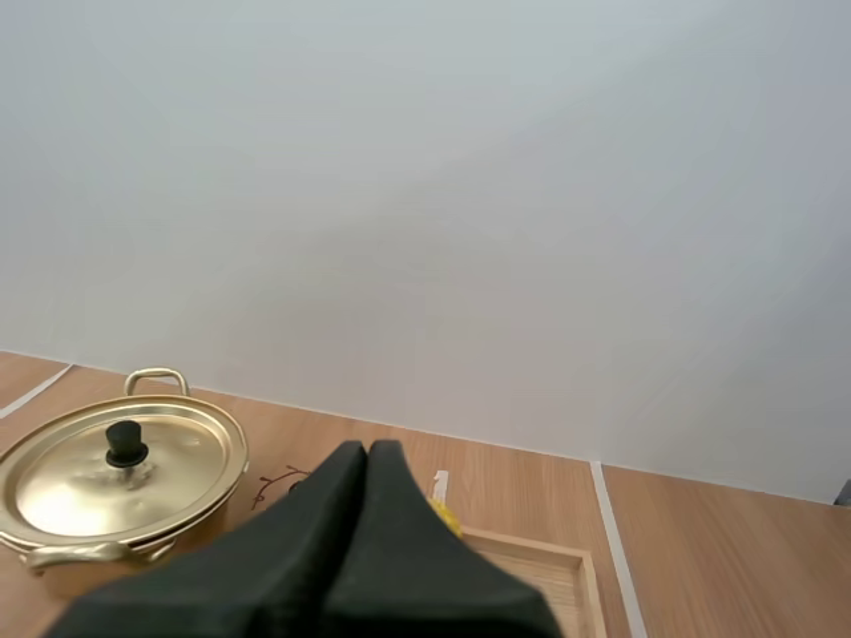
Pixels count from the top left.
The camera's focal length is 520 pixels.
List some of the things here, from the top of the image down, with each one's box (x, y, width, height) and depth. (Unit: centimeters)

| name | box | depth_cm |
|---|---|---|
| gold metal pot | [0, 368, 249, 227] | 34.7 |
| wooden tray | [463, 528, 143, 110] | 41.2 |

